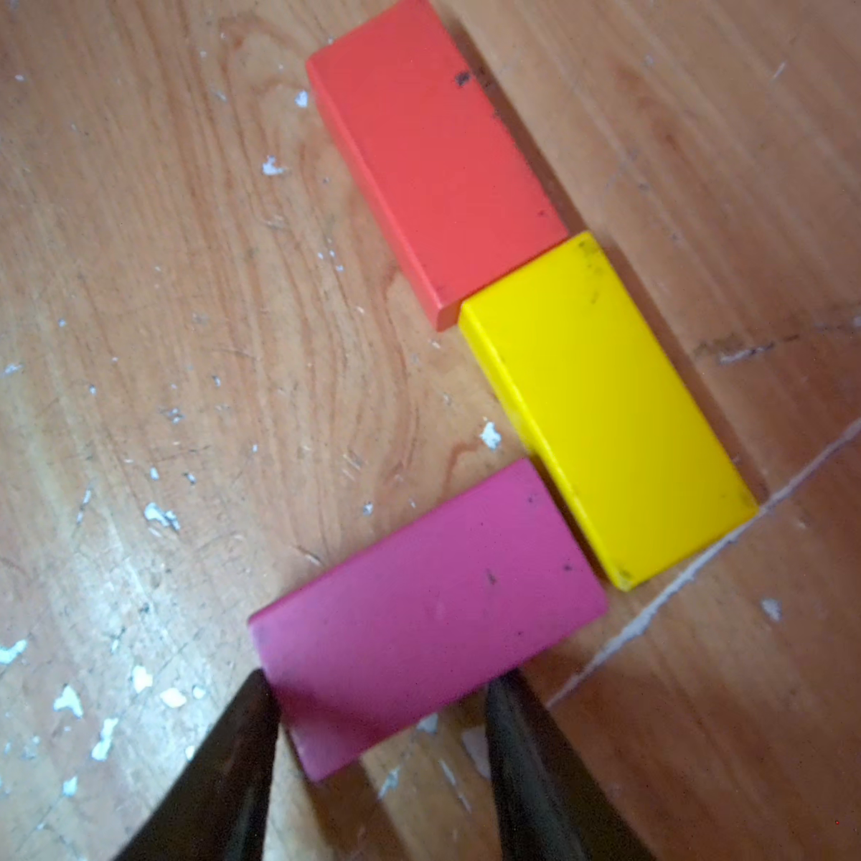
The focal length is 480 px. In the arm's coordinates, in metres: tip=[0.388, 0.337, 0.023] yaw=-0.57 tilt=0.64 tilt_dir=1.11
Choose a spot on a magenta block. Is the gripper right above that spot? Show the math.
Magenta block: pixel (429, 611)
Spot straight below the gripper: (387, 698)
Gap right in the picture ≈ 0.009 m
Gap up in the picture ≈ 0.016 m
Picture right, in the arm's axes = (cos(yaw), sin(yaw)) = (cos(-0.57), sin(-0.57)) = (0.842, -0.540)
Picture up, in the arm's axes = (-sin(yaw), cos(yaw)) = (0.540, 0.842)
Move = gap right × picture right + gap up × picture up = 0.009 × (0.842, -0.540) + 0.016 × (0.540, 0.842) = (0.016, 0.009) m
Goal = tip + move = (0.388, 0.337) + (0.016, 0.009) = (0.404, 0.346) m
Length of the move = √(0.016² + 0.009²) = 0.018 m
Lined up (within 0.02 m)? 0.018 < 0.02, so yes
